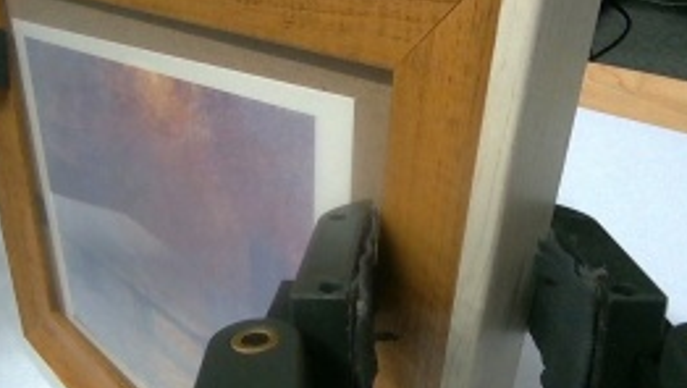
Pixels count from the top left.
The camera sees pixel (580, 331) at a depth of 0.074 m.
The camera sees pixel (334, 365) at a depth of 0.071 m.
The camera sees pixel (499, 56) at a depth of 0.071 m.
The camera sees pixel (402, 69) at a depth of 0.089 m.
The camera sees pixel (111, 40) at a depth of 0.187 m.
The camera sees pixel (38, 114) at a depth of 0.233 m.
